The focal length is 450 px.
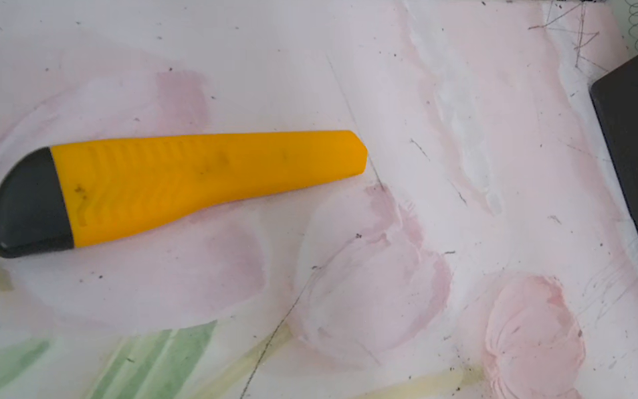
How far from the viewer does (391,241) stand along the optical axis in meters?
0.248

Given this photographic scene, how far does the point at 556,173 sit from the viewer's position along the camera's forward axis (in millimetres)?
342

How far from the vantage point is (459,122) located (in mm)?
304

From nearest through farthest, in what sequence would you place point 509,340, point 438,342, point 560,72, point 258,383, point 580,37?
1. point 258,383
2. point 438,342
3. point 509,340
4. point 560,72
5. point 580,37

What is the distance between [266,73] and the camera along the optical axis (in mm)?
246

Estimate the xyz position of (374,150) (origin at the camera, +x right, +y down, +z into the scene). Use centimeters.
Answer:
(3.4, -2.5, 26.2)

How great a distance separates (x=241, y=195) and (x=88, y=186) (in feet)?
0.185

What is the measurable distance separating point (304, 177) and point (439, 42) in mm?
161

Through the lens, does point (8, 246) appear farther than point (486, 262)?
No

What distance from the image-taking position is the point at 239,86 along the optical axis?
0.237 m

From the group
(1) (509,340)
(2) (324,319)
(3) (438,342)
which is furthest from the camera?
(1) (509,340)

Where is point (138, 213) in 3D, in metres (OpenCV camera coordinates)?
(-0.064, 0.006, 0.184)

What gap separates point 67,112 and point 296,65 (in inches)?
4.24

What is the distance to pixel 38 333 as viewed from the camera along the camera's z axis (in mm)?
171

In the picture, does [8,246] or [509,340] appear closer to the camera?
[8,246]

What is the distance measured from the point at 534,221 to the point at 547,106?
0.108 m

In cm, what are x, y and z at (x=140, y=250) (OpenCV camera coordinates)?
(-6.7, 2.0, 19.3)

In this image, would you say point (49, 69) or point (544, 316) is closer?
point (49, 69)

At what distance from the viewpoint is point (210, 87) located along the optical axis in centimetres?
23.0

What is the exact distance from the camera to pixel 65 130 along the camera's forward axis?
0.197m

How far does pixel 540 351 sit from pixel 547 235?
84mm

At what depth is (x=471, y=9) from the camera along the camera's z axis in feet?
1.149

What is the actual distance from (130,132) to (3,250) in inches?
2.47
